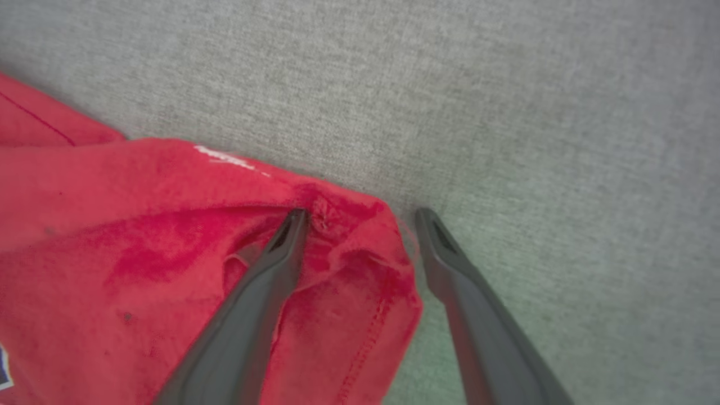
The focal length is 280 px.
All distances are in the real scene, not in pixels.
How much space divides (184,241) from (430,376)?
10.4 cm

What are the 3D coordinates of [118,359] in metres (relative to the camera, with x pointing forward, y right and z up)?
(0.106, -0.097, -0.065)

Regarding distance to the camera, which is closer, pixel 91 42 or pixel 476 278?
pixel 476 278

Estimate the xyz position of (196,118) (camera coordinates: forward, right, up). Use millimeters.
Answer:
(99, -59, 29)

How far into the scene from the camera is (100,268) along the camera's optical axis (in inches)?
4.05

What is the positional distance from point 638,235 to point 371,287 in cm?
9.7

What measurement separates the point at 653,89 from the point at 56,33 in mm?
224

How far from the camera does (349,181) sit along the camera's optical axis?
0.319ft

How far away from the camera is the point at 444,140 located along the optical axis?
95mm

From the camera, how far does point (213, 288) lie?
0.324 feet

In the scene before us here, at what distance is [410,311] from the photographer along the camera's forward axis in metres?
0.10

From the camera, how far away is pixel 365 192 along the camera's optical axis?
9.7cm

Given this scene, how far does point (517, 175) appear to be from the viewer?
0.310 feet

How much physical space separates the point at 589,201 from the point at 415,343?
0.261 feet

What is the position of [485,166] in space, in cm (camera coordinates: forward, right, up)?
(9.5, 4.3, 1.1)

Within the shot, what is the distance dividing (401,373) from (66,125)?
158 millimetres

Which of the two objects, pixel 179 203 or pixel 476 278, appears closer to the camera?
pixel 476 278

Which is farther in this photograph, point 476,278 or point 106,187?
point 106,187

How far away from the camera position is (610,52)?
0.297 feet

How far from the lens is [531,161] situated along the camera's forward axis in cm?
9.4

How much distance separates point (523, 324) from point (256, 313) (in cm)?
9.3
